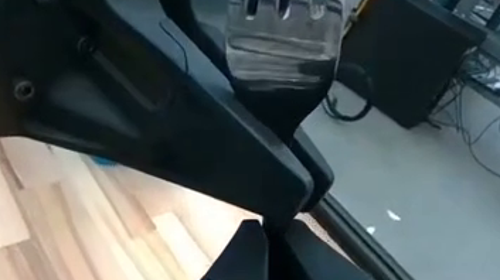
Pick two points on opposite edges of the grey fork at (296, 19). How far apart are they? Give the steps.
Physical size ≈ 2.4 cm
Edge pixels: (229, 14), (342, 23)
Size in the image = sqrt((342 - 229)^2 + (23 - 14)^2) = 113 px
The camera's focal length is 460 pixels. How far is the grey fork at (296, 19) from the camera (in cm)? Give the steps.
Distance from the camera = focal length * physical size / size in the image = 460 * 2.4 / 113 = 9.8 cm
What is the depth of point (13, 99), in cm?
11.2
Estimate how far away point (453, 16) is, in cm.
226.2
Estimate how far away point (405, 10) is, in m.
2.19
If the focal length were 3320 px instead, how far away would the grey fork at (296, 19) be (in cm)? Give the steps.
Distance from the camera = focal length * physical size / size in the image = 3320 * 2.4 / 113 = 70.5 cm
